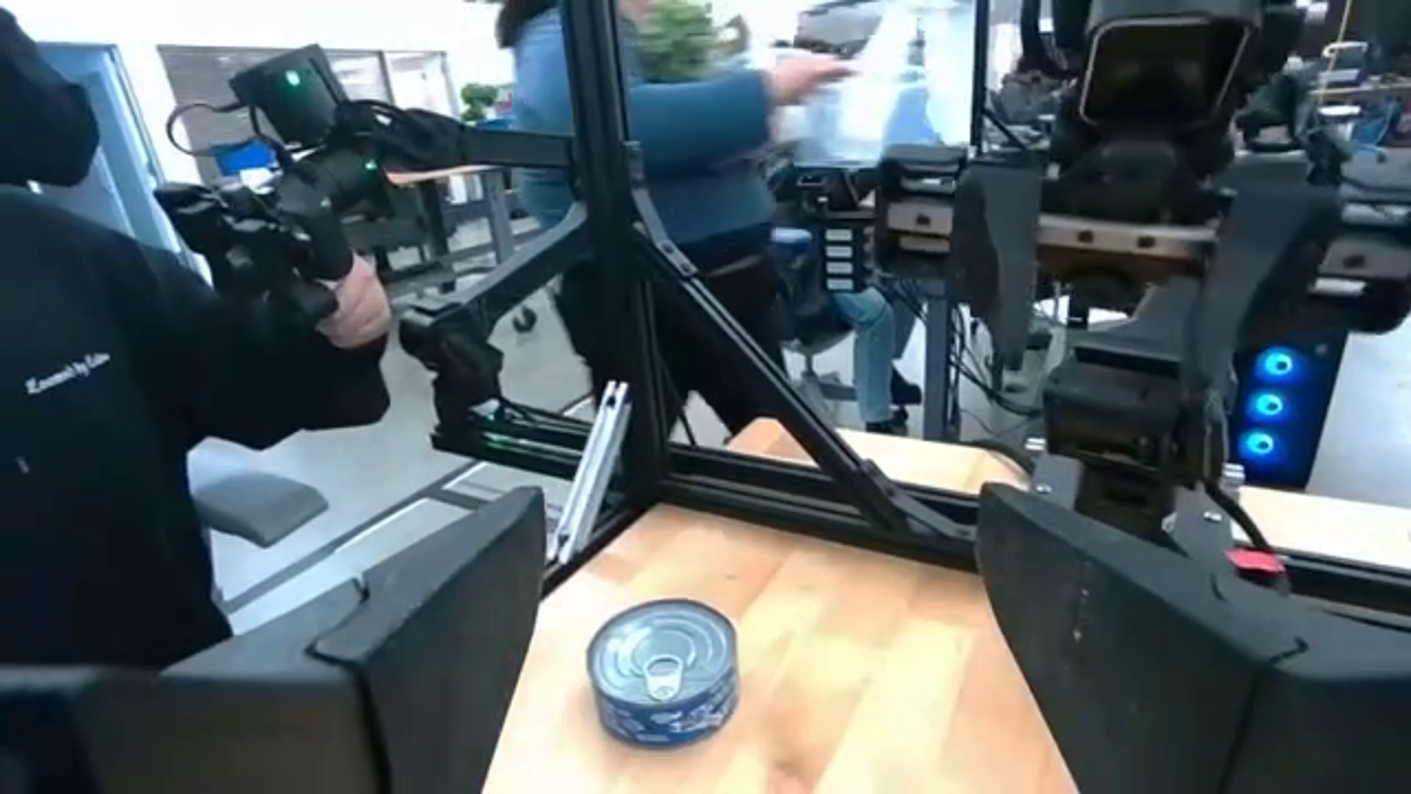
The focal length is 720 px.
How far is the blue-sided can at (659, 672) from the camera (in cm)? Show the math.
True size: about 8.0 cm
Opposite edges: (589, 672), (737, 672)
Size in the image = 737 - 589 = 148 px
Depth = focal length * true size / size in the image = 720 * 8.0 / 148 = 38.9 cm
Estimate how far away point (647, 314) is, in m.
0.566
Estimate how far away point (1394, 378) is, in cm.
255.2
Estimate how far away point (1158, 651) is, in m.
0.071
